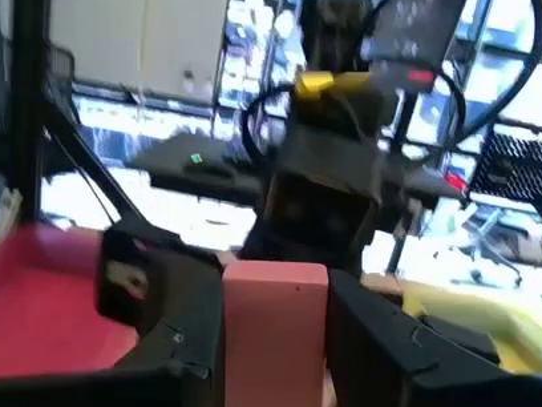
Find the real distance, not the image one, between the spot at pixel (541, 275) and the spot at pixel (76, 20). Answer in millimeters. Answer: about 4007 millimeters
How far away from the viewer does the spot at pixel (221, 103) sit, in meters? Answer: about 3.15 meters
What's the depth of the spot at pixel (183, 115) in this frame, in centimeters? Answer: about 310 centimeters
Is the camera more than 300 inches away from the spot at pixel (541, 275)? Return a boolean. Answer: false
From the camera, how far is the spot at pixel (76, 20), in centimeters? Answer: about 282 centimeters
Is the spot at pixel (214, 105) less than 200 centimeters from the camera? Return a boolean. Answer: false
